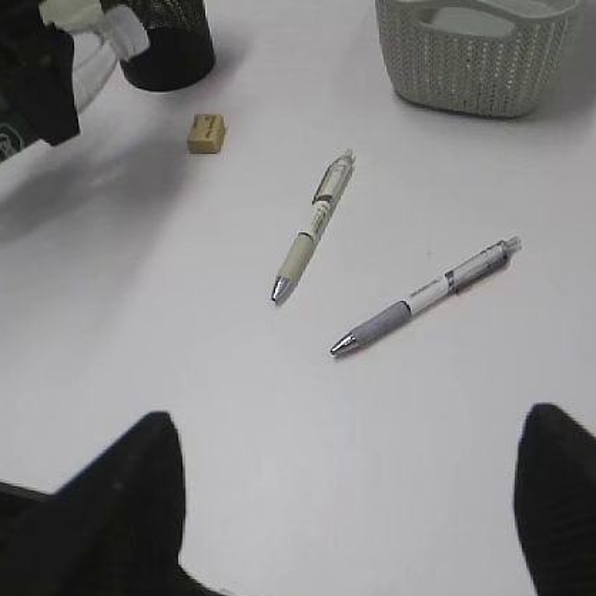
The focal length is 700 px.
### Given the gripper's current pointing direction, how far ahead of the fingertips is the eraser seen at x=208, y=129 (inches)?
16.8 inches

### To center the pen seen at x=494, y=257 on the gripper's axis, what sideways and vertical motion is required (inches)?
3.7 inches right; 2.8 inches down

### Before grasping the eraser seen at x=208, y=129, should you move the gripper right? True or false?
false

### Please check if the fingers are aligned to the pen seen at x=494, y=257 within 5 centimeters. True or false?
false

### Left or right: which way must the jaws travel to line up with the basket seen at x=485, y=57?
right

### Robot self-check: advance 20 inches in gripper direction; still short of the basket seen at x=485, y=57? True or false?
false

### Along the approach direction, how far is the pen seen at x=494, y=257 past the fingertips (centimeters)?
30.4 centimeters

